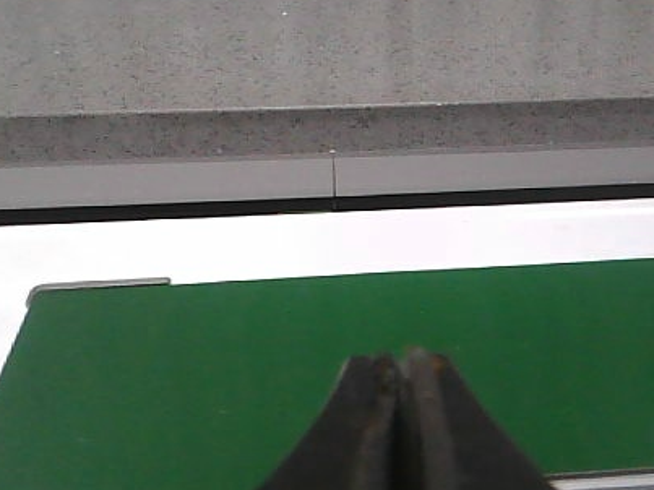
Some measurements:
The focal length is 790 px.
> Camera-to-spot at pixel <352, 250> range?
(A) 60 centimeters (B) 30 centimeters
(A)
> Would you say the spot at pixel <171, 109> is behind the spot at pixel <625, 451>, depth-wise, from the camera's view?
(A) No (B) Yes
(B)
> Let me know the depth of the spot at pixel <460, 44>.
(A) 243 centimeters (B) 67 centimeters (C) 127 centimeters
(B)
